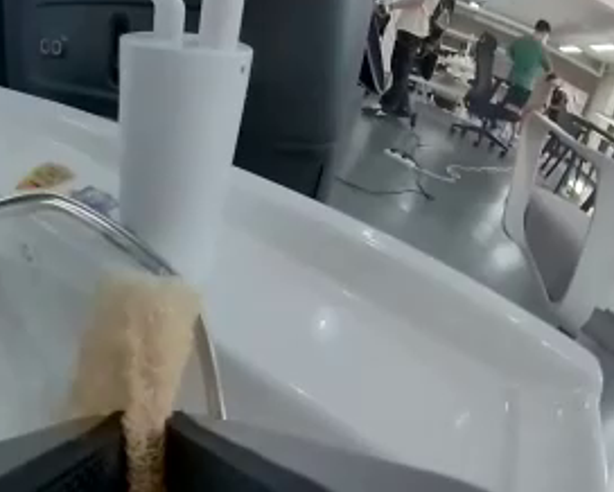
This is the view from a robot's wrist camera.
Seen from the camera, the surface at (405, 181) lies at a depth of 211 centimetres.
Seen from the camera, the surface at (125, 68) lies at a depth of 11 centimetres.
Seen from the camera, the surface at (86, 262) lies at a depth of 16 centimetres.
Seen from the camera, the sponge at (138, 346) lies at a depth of 7 centimetres.
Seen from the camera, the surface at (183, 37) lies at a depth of 12 centimetres.
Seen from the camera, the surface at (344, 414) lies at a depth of 15 centimetres.
